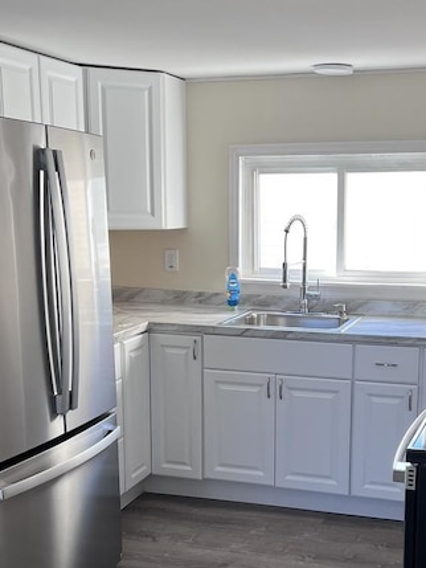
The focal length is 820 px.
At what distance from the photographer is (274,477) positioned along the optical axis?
3.88 metres

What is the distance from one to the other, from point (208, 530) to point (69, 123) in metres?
2.02

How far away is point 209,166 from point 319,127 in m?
0.64

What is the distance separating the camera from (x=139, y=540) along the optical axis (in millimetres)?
3609

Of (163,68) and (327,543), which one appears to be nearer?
(327,543)

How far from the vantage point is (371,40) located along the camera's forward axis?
136 inches

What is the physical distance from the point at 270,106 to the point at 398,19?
1.42 m

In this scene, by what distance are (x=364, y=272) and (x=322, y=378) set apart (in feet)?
2.75

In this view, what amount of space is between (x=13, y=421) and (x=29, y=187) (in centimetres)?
73

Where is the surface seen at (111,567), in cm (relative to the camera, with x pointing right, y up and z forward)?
(-41, -113, 320)

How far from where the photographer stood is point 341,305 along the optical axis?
4285 mm

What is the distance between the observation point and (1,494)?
2510 millimetres

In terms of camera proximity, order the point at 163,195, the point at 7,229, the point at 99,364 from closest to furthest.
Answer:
the point at 7,229 → the point at 99,364 → the point at 163,195

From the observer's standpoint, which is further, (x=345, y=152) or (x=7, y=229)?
(x=345, y=152)

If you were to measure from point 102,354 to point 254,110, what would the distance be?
1927 mm

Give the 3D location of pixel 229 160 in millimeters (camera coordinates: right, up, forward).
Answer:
(94, 658, 4552)

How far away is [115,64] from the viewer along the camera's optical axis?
413 centimetres

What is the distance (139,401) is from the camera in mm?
3943

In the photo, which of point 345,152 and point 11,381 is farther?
point 345,152

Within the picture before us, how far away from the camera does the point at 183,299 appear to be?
4.71 metres

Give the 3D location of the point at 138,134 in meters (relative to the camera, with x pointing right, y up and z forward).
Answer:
(-0.37, 0.74, 4.27)

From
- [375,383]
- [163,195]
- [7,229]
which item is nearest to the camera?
[7,229]

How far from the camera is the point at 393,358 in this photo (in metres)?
3.63
